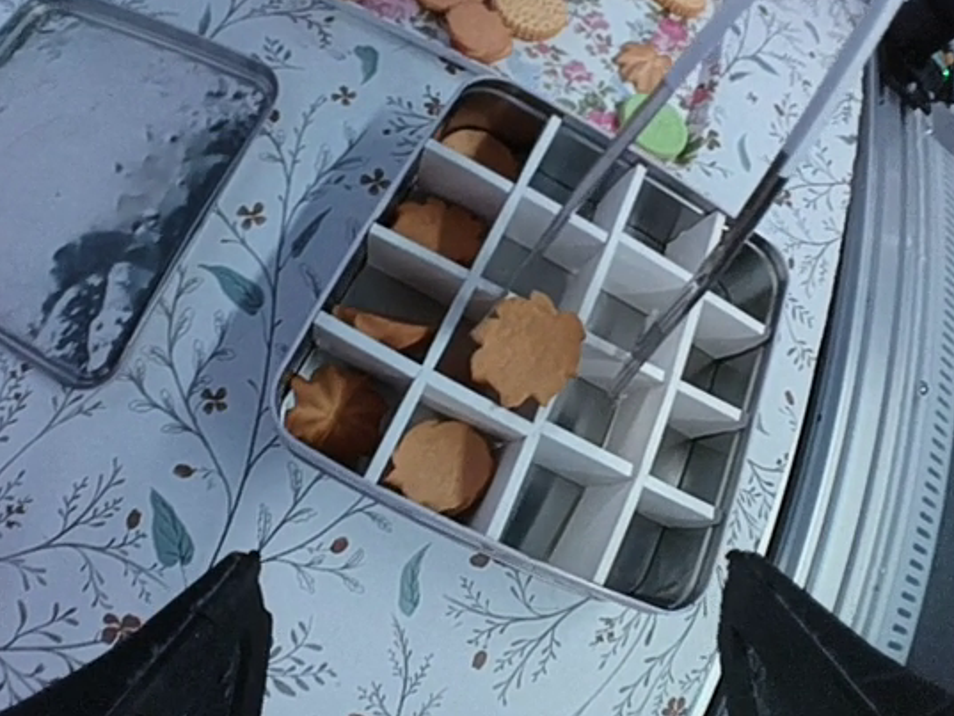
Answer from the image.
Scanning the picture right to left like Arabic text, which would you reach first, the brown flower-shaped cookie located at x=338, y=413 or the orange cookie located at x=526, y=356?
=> the orange cookie
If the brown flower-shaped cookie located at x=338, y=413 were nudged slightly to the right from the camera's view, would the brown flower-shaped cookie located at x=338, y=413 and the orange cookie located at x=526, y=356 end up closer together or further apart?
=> closer together
